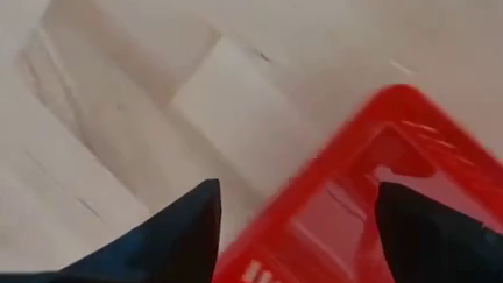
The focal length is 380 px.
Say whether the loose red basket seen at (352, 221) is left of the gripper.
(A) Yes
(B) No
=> (B) No
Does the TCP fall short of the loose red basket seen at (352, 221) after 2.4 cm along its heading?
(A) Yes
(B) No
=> (A) Yes
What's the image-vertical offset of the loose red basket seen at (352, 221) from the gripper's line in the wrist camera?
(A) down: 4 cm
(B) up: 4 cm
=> (A) down: 4 cm
